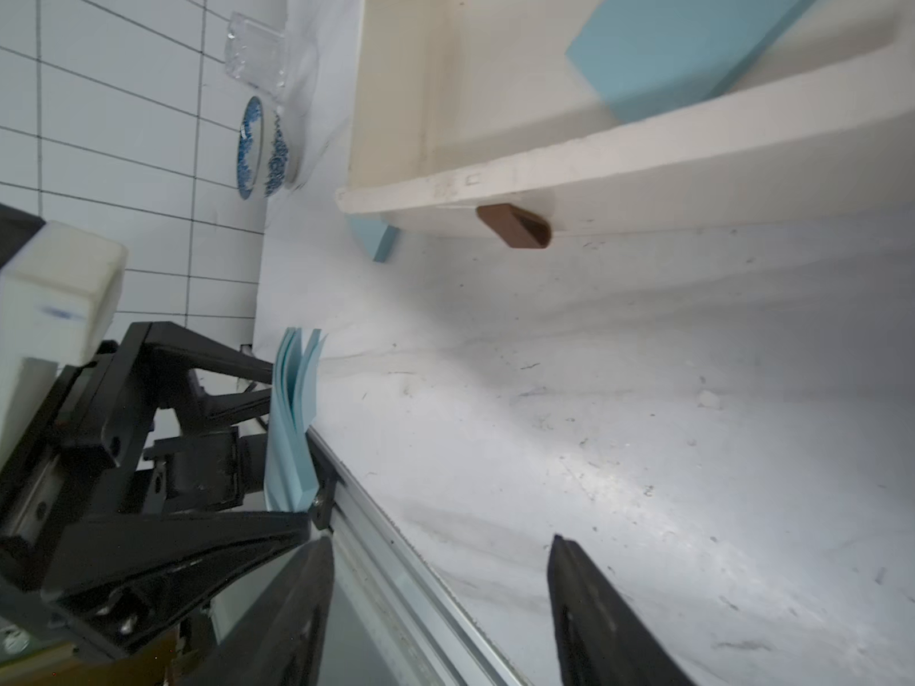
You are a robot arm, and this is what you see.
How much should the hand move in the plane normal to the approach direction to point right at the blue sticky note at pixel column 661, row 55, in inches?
right 3.7 inches; up 4.6 inches
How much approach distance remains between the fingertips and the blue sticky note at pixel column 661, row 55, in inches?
5.3 inches
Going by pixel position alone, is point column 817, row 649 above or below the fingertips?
below
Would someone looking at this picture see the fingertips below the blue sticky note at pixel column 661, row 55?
yes
